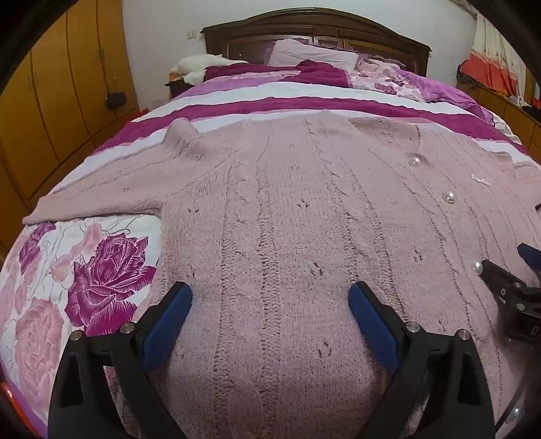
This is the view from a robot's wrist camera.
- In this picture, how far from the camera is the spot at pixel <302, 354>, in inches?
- 2.9 inches
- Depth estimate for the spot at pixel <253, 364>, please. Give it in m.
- 0.071 metres
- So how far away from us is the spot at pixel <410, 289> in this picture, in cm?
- 8.5 centimetres
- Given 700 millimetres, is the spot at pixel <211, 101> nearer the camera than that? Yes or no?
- yes
